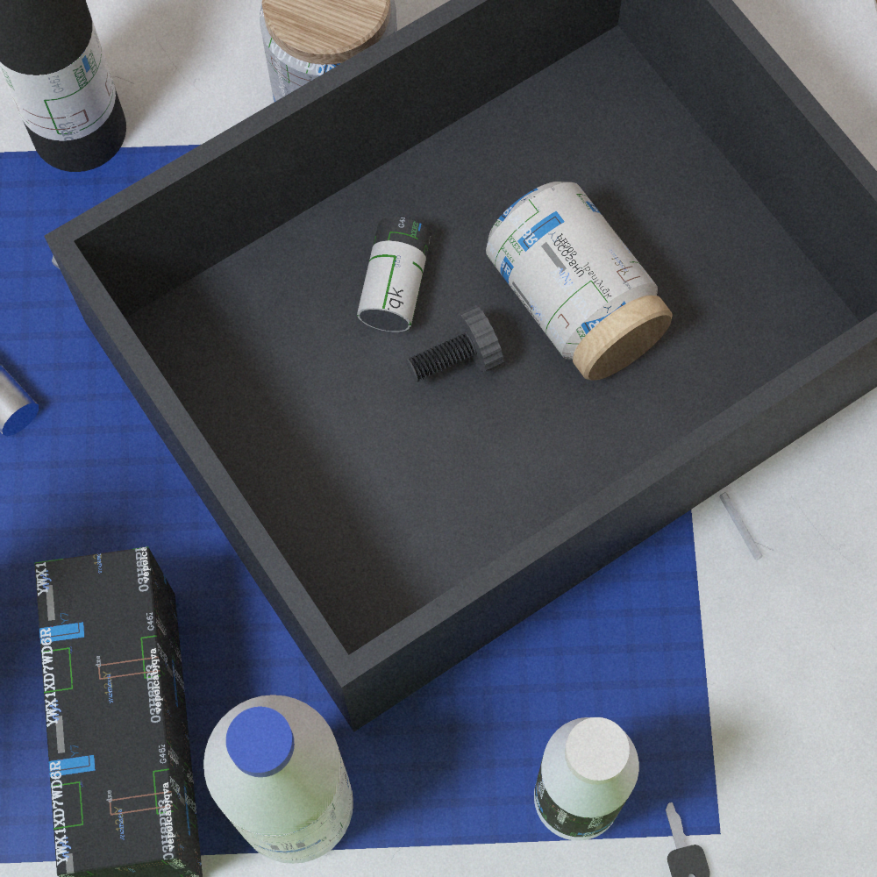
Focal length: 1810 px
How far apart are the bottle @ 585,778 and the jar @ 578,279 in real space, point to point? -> 30.5 centimeters
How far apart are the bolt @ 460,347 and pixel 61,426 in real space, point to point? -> 24.2 centimeters
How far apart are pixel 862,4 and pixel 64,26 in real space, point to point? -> 51.3 centimeters
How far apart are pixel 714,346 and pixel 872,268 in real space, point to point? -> 10.5 centimeters
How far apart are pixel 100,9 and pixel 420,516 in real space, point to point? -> 40.4 centimeters
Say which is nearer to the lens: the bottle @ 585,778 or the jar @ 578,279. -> The bottle
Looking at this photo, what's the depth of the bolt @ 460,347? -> 106.2 centimeters
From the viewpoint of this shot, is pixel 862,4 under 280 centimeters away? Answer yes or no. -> Yes
